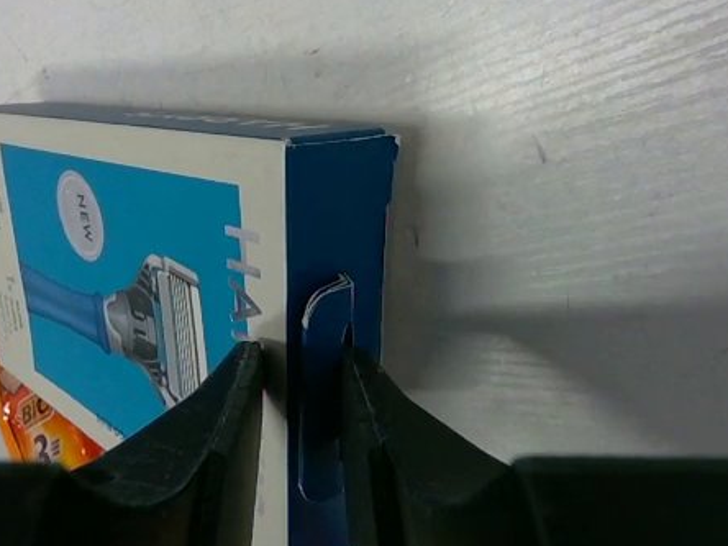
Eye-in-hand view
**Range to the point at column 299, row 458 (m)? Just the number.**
0.147

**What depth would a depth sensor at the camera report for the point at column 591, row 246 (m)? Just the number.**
0.139

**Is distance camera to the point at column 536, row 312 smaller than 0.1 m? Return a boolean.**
false

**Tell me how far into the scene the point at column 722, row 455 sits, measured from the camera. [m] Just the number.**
0.133

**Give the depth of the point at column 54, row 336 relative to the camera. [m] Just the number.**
0.219

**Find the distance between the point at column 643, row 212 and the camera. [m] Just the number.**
0.131

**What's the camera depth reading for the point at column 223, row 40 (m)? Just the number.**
0.188

